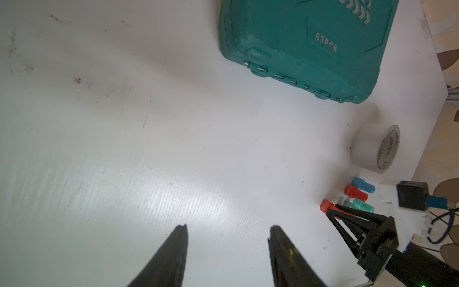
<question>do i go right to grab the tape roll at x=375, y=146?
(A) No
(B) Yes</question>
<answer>B</answer>
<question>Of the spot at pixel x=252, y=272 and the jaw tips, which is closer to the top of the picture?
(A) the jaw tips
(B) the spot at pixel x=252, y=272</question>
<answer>A</answer>
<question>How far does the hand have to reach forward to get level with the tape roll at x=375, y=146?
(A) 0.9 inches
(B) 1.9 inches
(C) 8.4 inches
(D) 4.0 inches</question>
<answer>C</answer>
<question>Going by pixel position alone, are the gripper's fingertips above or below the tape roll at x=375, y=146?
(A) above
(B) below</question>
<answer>B</answer>
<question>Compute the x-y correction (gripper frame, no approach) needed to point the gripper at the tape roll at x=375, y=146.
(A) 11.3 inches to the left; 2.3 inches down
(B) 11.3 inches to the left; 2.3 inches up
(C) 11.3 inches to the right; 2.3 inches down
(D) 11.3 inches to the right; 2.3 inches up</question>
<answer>C</answer>
